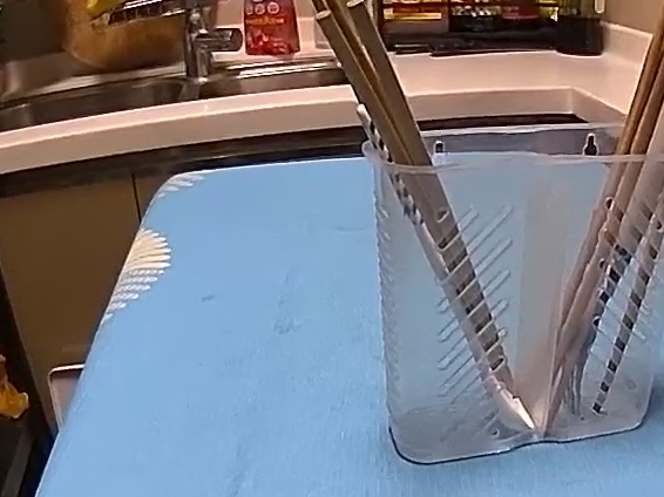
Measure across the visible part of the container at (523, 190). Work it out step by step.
Physical span: about 15.8 cm
Edges: (527, 128), (551, 439)
Span in the image = sqrt((551 - 527)^2 + (439 - 128)^2) = 312 px
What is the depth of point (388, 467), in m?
0.36
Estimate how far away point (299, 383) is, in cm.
42.6
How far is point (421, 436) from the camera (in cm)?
35.5
